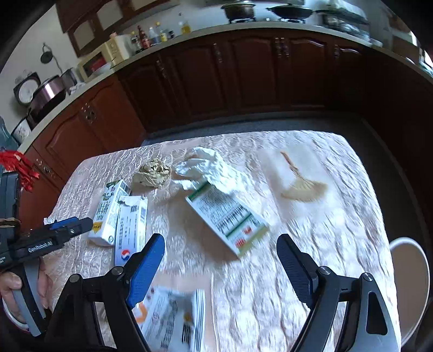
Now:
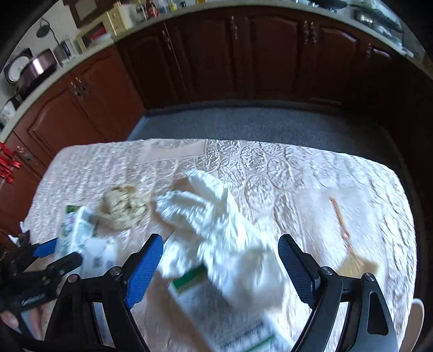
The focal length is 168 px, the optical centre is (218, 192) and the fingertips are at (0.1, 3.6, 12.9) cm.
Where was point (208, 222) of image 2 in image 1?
[207, 166]
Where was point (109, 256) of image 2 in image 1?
[143, 205]
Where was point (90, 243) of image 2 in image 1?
[127, 199]
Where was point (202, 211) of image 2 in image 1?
[203, 163]
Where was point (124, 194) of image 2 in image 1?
[155, 163]
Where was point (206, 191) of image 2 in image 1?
[205, 154]
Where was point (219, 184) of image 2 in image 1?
[212, 150]
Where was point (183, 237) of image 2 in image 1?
[193, 176]
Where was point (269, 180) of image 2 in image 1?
[241, 149]
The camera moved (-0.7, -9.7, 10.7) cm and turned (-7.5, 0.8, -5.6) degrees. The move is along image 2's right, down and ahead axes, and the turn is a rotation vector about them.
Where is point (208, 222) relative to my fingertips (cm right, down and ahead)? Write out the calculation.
In image 1: (207, 166)
Lens distortion: small
Corrected for the turn = (207, 166) rotated by (7.5, -0.8, 5.6) degrees = (208, 142)
Parallax in y = 142 − 222 = -80 px
Pixels from centre = 142 − 192 = -50 px
Depth = (focal length × move down − pixels from centre × move ahead) ÷ parallax = (168 × (-9.7) − (-50) × 10.7) ÷ (-80) = (-1629.6 − (-535)) ÷ (-80) = -1094.6 ÷ (-80) = 13.7 cm
Right of the camera = (x − centre x) × depth ÷ focal length = (208 − 218) × 13.7 ÷ 168 = -0.8 cm
Down from the camera = (y − centre y) × depth ÷ focal length = (222 − 192) × 13.7 ÷ 168 = 2.4 cm
From the fingertips = (right, down, depth) − fingertips = (-0.8, 2.4, 13.7) − (0.1, 3.6, 12.9) = (-0.9, -1.2, 0.8) cm
If I closed now, would that point be between the fingertips? maybe
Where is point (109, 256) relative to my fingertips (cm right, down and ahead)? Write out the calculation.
In image 1: (143, 205)
Lens distortion: too large to triangulate
Estimated depth ≈ 15.0 cm
Right of the camera ≈ -12.2 cm
Down from the camera ≈ 7.1 cm
From the fingertips = (right, down, depth) − fingertips = (-12.2, 7.1, 15.0) − (0.1, 3.6, 12.9) = (-12.3, 3.5, 2.1) cm
If I closed now, would that point be between the fingertips? no
